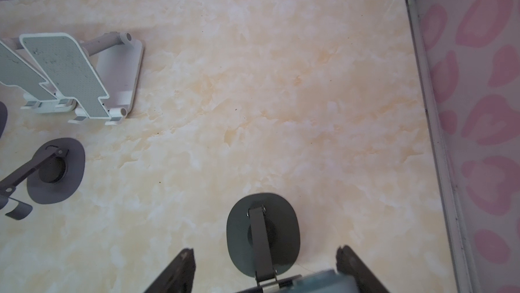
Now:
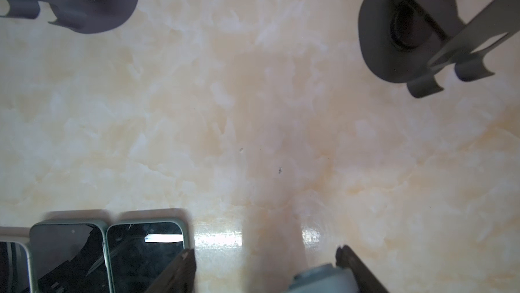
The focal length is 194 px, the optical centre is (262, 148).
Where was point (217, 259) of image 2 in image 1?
out of view
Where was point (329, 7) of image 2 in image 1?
[199, 196]
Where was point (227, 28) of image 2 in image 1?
[130, 207]
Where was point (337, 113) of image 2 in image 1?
[198, 279]
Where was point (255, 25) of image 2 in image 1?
[149, 206]
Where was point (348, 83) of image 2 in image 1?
[209, 254]
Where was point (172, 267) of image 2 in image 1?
on the gripper
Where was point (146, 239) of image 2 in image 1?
out of view
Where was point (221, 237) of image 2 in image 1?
out of view
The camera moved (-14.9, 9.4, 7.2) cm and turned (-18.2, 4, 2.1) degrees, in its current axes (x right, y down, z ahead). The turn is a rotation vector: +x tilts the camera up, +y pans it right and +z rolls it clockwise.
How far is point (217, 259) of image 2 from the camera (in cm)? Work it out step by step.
In image 1: out of view, so can't triangulate
Estimated depth ≈ 18.3 cm
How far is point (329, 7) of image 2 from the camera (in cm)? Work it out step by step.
In image 1: (199, 196)
Lens distortion: small, but non-square pixels can throw off triangulation
Estimated depth ≈ 16.4 cm
